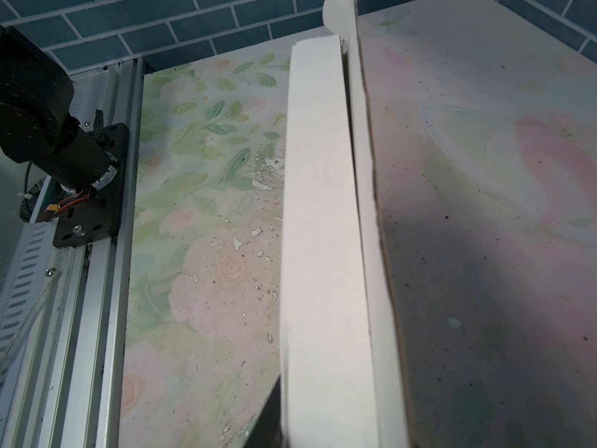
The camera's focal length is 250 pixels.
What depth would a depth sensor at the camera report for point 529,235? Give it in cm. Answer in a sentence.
As far as I can tell, point 529,235 is 24.2 cm from the camera.
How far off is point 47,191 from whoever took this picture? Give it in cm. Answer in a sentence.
Relative to the camera, point 47,191 sits at a depth of 40.1 cm.
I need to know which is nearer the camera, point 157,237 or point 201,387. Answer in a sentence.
Out of point 157,237 and point 201,387, closest to the camera is point 201,387.
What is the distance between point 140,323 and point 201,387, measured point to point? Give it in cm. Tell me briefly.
Going straight from point 140,323 to point 201,387 covers 9.4 cm.
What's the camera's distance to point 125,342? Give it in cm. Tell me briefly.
The distance between the lens and point 125,342 is 26.5 cm.
